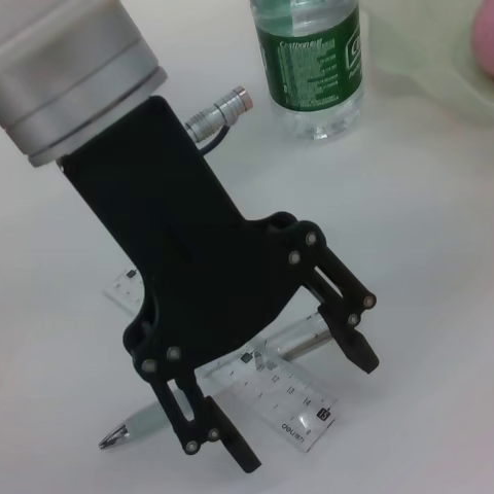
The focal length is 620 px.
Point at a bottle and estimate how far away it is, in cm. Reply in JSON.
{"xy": [309, 62], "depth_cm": 35.2}
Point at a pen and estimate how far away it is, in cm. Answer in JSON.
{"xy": [134, 427], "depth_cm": 30.7}
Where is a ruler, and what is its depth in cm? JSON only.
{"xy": [294, 403], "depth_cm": 30.4}
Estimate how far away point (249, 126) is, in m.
0.427
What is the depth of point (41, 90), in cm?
17.7
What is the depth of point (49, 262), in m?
0.391
